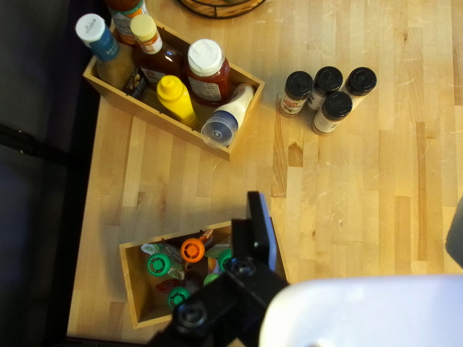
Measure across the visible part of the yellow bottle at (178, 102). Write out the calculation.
Actual size ≈ 4.0 cm
Edge pixels: (169, 110), (189, 94)
Size in pixels = √((189 − 169)² + (110 − 94)²) = 26 px
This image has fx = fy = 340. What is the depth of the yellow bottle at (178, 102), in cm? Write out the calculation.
Depth = focal length × actual size / size in pixels = 340 × 4.0 / 26 = 52.3 cm
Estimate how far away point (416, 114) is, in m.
0.65
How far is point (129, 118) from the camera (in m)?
0.67
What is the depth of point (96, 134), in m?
0.67
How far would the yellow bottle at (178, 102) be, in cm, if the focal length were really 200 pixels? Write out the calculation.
Depth = focal length × actual size / size in pixels = 200 × 4.0 / 26 = 30.8 cm
